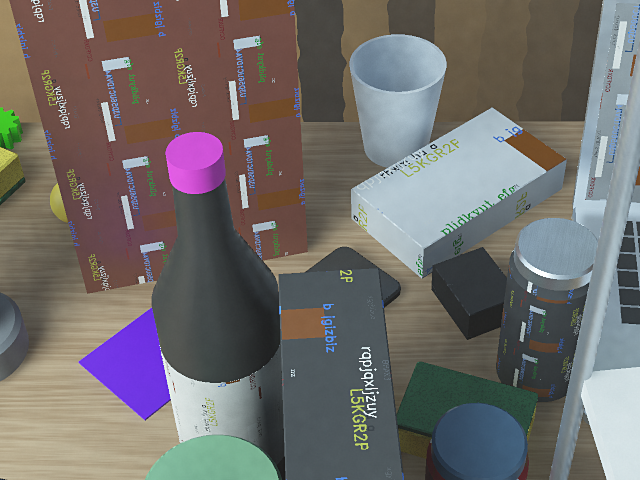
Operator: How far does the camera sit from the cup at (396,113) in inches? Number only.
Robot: 38.5
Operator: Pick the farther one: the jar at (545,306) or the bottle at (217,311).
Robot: jar
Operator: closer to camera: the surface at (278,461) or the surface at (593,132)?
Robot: surface at (278,461)
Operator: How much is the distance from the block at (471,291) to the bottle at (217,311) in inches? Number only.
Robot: 11.6
